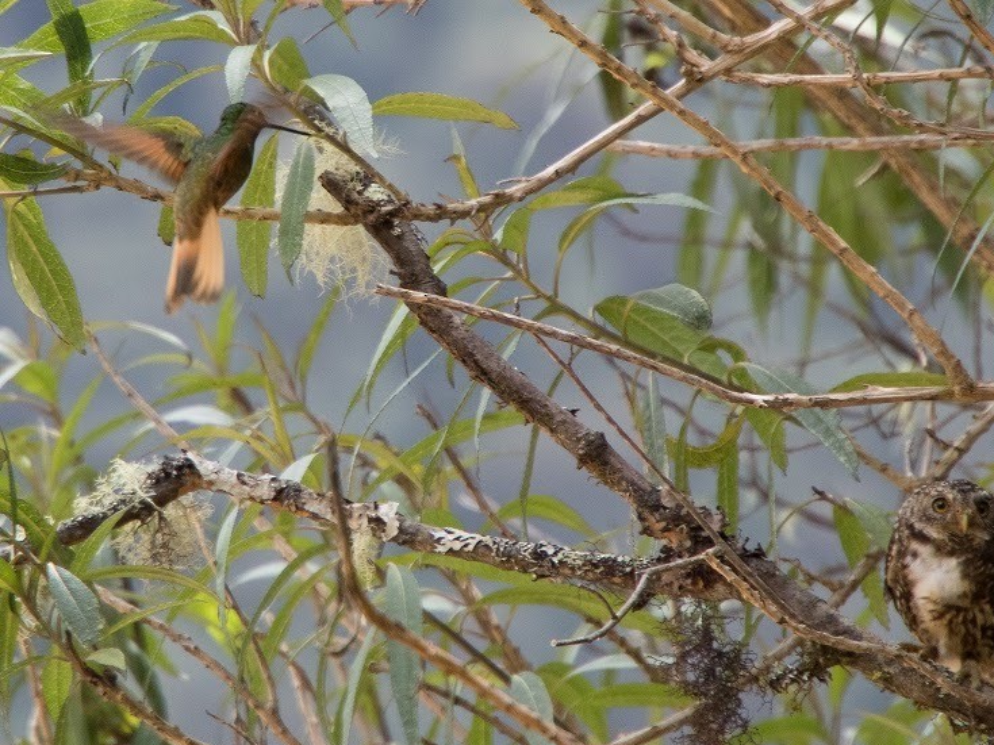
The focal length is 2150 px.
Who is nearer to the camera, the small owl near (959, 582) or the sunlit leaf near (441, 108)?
The sunlit leaf
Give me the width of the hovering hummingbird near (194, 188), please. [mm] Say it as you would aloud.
One hundred twenty-seven millimetres
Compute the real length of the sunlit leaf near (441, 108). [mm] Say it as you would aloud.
Seventy millimetres
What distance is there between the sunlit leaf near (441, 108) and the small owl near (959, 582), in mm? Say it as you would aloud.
Four hundred eighty-four millimetres
